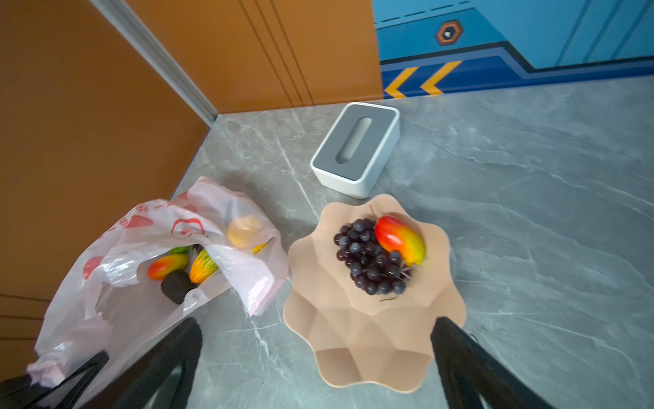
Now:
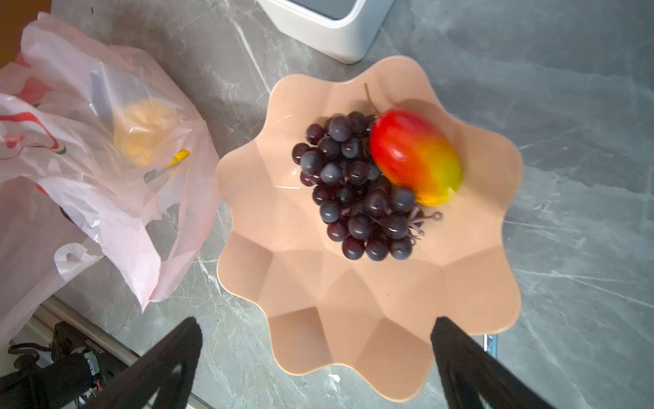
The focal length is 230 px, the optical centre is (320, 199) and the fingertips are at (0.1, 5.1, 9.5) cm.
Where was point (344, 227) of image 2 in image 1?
[364, 277]
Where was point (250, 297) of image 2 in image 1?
[302, 335]
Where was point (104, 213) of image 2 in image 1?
[237, 261]
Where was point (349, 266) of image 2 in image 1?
[368, 318]
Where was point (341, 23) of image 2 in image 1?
[357, 181]
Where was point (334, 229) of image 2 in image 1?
[358, 279]
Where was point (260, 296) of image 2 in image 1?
[309, 336]
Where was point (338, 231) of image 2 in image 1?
[361, 280]
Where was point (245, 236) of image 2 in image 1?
[300, 293]
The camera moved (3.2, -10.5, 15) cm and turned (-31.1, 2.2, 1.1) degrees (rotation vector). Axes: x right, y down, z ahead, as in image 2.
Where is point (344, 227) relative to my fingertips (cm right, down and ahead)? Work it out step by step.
Match in image 1: (364, 277)
Lens distortion: small, but non-square pixels can throw off triangulation
Estimated depth ≈ 19.0 cm
Right of the camera ≈ 2.0 cm
Down from the camera ≈ 2.1 cm
Offset = (right, down, depth) − fingertips = (2.0, 2.1, 19.0) − (0.1, 5.1, 9.5) = (1.9, -3.0, 9.5) cm
Is that point where the fingertips would close? no
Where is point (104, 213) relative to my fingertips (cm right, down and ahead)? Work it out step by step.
Match in image 1: (237, 261)
Lens distortion: small
Without the rotation = (237, 261) rotated by (31.1, -2.2, -1.1) degrees = (226, 135)
Parallax in x = 226 − 104 = 122 px
Pixels from centre = 226 − 320 = -94 px
Depth = (focal length × move right − pixels from centre × move ahead) ÷ parallax = (230 × 3.2 − (-94) × 15) ÷ 122 = (736 − (-1410)) ÷ 122 = 2146 ÷ 122 = 17.6 cm
Right of the camera = (x − centre x) × depth ÷ focal length = (104 − 320) × 17.6 ÷ 230 = -16.5 cm
Down from the camera = (y − centre y) × depth ÷ focal length = (213 − 199) × 17.6 ÷ 230 = 1.1 cm
Offset = (right, down, depth) − fingertips = (-16.5, 1.1, 17.6) − (0.1, 5.1, 9.5) = (-16.6, -4.0, 8.1) cm
Is that point where the fingertips would close? no
